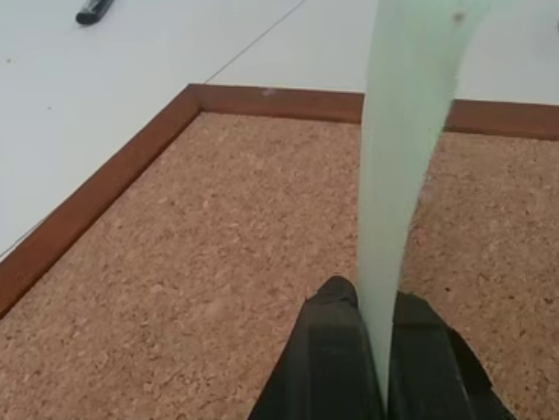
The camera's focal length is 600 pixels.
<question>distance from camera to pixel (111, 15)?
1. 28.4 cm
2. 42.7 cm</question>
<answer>2</answer>
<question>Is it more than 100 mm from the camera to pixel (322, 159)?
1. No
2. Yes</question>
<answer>2</answer>
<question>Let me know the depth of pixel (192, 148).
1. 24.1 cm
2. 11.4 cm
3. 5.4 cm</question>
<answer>1</answer>
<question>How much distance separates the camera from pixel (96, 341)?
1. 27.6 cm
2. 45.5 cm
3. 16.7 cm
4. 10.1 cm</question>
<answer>3</answer>
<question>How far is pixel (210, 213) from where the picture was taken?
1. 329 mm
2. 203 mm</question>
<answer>2</answer>
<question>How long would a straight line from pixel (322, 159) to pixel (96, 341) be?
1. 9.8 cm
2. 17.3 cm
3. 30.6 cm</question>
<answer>1</answer>
